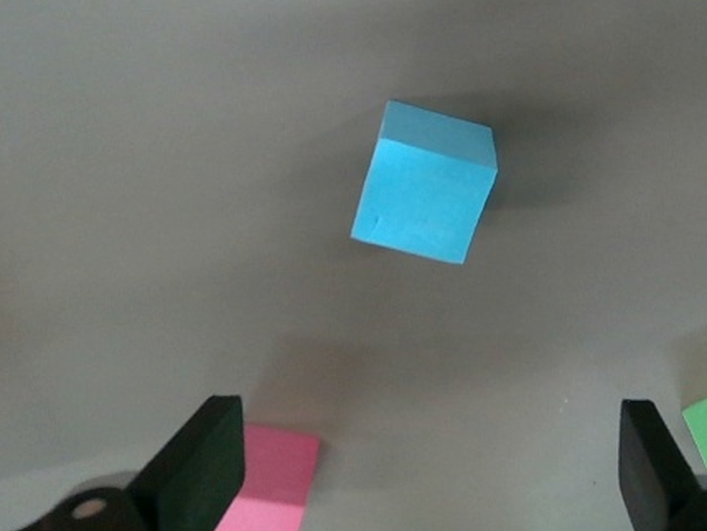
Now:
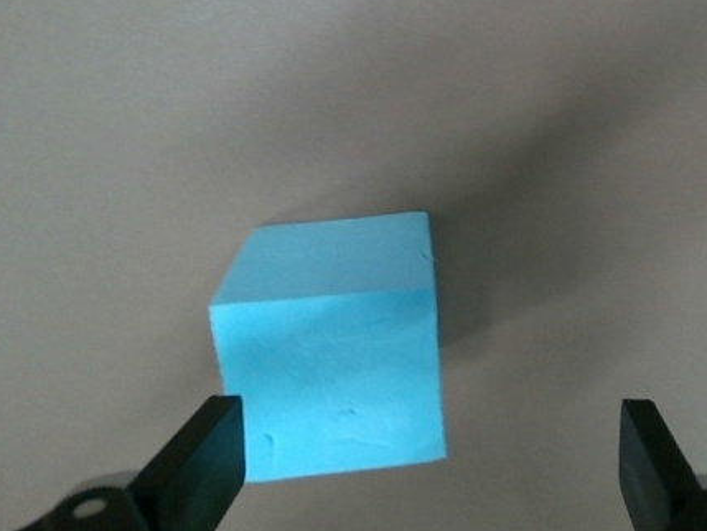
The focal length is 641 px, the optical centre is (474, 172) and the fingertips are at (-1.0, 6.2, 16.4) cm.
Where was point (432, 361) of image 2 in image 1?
[478, 210]
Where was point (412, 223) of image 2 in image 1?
[484, 132]
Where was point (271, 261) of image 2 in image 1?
[408, 124]
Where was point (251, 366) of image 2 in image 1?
[384, 176]
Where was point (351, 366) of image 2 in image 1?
[436, 197]
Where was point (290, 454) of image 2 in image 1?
[383, 231]
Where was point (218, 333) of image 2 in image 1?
[376, 153]
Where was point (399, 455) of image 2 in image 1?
[438, 253]
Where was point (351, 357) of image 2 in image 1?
[439, 192]
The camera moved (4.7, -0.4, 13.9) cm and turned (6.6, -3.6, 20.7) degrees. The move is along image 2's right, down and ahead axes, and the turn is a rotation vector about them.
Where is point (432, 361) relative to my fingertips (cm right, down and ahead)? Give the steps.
Match in image 1: (478, 210)
Lens distortion: small
Without the rotation = (478, 210) rotated by (-6.6, 3.6, -20.7) degrees = (545, 272)
Disparity in x = 545 - 432 = 113 px
Pixels from centre = 545 - 474 = 71 px
Depth = (focal length × move right - pixels from centre × move ahead) / disparity = (641 × 4.7 - 71 × 13.9) / 113 = (3012.7 - 986.9) / 113 = 2025.8 / 113 = 17.9 cm
Right of the camera = (x - centre x) × depth / focal length = (432 - 474) × 17.9 / 641 = -1.2 cm
Down from the camera = (y - centre y) × depth / focal length = (361 - 172) × 17.9 / 641 = 5.3 cm
From the fingertips = (right, down, depth) - fingertips = (-1.2, 5.3, 17.9) - (-1.0, 6.2, 16.4) = (-0.2, -0.9, 1.5) cm
If I closed now, would that point be between the fingertips? no
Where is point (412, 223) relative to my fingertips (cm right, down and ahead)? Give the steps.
Match in image 1: (484, 132)
Lens distortion: small
Without the rotation = (484, 132) rotated by (-6.6, 3.6, -20.7) degrees = (522, 196)
Disparity in x = 522 - 412 = 110 px
Pixels from centre = 522 - 474 = 48 px
Depth = (focal length × move right - pixels from centre × move ahead) / disparity = (641 × 4.7 - 48 × 13.9) / 110 = (3012.7 - 667.2) / 110 = 2345.5 / 110 = 21.3 cm
Right of the camera = (x - centre x) × depth / focal length = (412 - 474) × 21.3 / 641 = -2.1 cm
Down from the camera = (y - centre y) × depth / focal length = (223 - 172) × 21.3 / 641 = 1.7 cm
From the fingertips = (right, down, depth) - fingertips = (-2.1, 1.7, 21.3) - (-1.0, 6.2, 16.4) = (-1.1, -4.5, 4.9) cm
If I closed now, would that point be between the fingertips? no
